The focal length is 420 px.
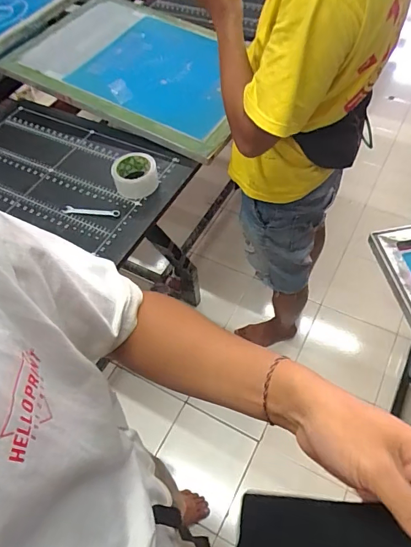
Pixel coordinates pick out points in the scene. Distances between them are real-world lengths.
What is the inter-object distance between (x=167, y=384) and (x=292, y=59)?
0.496m

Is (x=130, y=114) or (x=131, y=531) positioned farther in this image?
(x=130, y=114)

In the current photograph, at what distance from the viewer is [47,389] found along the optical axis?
305mm

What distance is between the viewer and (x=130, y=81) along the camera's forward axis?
45.31 inches

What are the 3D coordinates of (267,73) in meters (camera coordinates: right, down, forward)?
(0.099, -0.319, 0.660)

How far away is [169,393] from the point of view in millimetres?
1465

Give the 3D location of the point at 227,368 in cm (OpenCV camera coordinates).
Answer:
(1.9, 8.3, 36.1)

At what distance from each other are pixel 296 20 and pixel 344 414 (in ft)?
1.782

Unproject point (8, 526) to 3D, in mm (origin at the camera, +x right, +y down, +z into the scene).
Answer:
(-120, 154, 253)

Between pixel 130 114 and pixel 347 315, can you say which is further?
pixel 347 315

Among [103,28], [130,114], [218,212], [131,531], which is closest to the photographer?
[131,531]

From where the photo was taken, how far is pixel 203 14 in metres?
1.424

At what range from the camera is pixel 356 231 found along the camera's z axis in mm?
1795

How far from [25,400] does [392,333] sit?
1470 mm

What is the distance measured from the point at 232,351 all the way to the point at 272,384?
0.052 meters

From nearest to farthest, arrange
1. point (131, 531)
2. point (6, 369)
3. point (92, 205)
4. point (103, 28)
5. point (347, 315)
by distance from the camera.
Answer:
point (6, 369), point (131, 531), point (92, 205), point (103, 28), point (347, 315)

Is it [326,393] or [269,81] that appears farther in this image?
[269,81]

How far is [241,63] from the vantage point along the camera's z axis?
72.4 centimetres

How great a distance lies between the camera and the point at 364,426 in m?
0.273

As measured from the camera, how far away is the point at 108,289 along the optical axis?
395 millimetres

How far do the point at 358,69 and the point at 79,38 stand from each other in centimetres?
86.0

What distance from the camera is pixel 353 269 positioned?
1.724 m

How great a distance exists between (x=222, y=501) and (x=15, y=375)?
1277mm
